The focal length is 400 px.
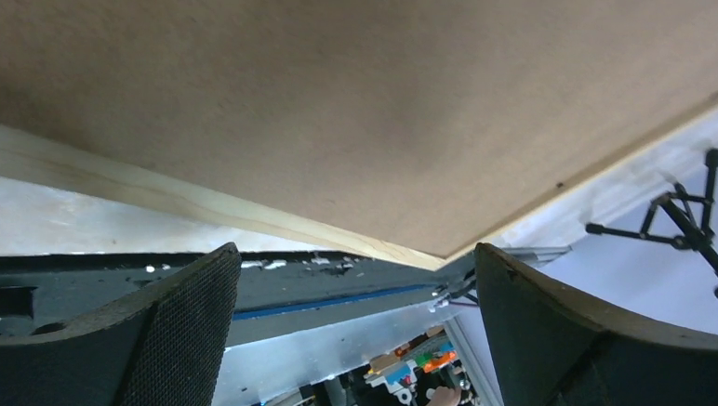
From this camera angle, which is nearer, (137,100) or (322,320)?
(137,100)

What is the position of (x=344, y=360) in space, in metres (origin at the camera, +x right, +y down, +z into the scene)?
(-0.026, 0.281, 0.714)

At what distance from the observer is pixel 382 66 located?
0.362 ft

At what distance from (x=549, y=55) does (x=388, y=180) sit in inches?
3.02

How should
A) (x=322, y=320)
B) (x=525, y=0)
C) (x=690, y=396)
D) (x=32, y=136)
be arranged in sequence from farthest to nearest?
(x=322, y=320) → (x=525, y=0) → (x=32, y=136) → (x=690, y=396)

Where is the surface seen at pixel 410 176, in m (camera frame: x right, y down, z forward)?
(0.023, -0.012, 0.178)

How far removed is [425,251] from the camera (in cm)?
29.4

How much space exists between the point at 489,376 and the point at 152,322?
34.01 inches

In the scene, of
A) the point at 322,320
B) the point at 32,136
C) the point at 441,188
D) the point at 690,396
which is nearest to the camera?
the point at 690,396

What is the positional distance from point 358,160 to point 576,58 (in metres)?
0.09

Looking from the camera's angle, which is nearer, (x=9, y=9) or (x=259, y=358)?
(x=9, y=9)

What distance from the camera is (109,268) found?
0.14 metres

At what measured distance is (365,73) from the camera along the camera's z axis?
11.0 cm

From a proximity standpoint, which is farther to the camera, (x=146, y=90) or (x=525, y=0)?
(x=525, y=0)

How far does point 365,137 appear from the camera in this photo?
13.7 centimetres

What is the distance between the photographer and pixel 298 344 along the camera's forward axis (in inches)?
15.74

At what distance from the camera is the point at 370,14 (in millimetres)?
94

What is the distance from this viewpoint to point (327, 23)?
3.57 inches

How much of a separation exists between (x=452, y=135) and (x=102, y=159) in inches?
4.74

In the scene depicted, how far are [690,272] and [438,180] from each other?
0.69 m

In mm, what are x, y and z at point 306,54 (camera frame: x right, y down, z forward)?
(-13, -36, 96)

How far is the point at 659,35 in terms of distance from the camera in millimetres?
162

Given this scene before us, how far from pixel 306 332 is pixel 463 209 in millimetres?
200
